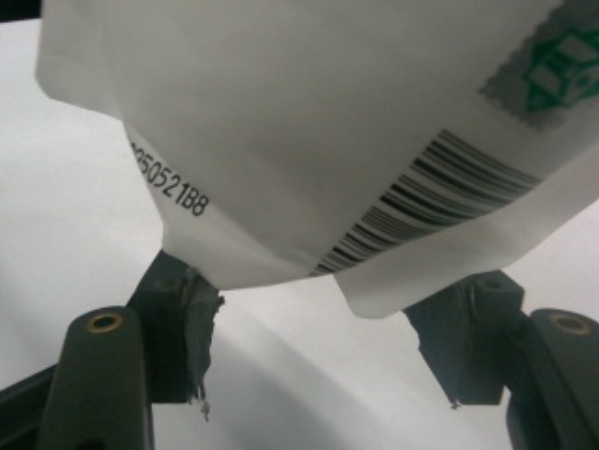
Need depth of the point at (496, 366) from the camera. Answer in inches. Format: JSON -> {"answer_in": 3.0}
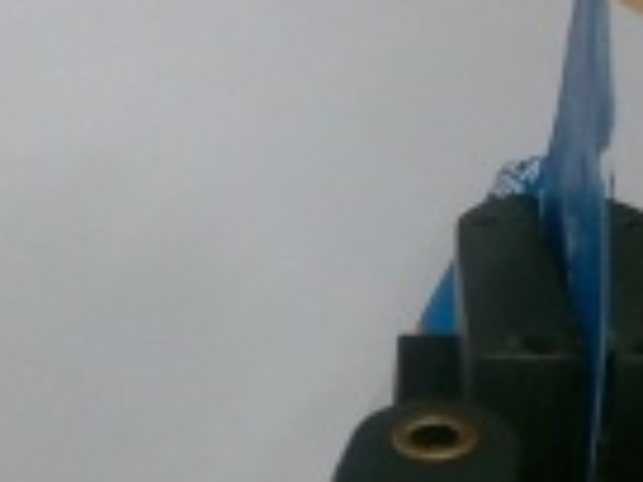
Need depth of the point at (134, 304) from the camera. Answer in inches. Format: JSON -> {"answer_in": 12.7}
